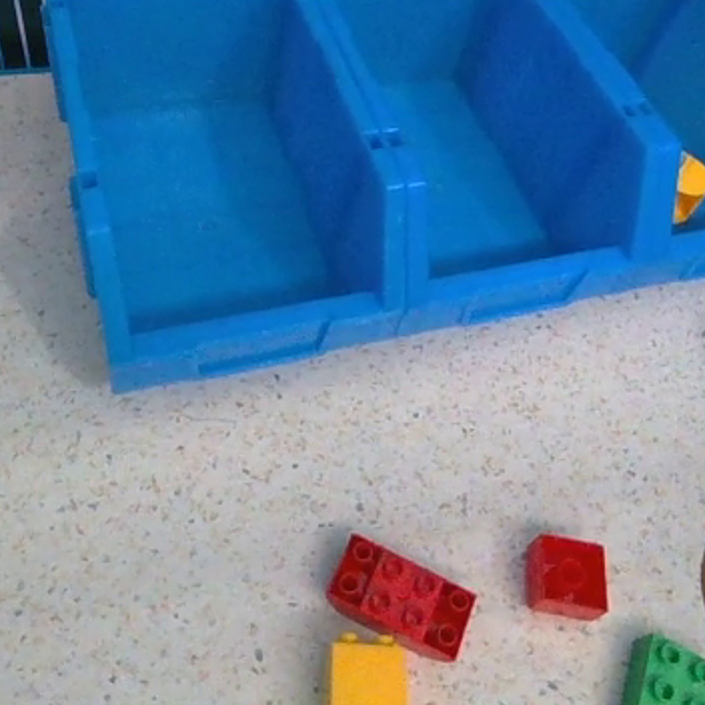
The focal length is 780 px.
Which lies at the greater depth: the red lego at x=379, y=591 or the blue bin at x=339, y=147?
the blue bin
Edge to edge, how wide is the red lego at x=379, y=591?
approximately 3.3 cm
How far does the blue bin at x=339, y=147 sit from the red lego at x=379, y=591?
approximately 22.1 cm
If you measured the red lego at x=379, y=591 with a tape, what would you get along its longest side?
approximately 6.2 cm
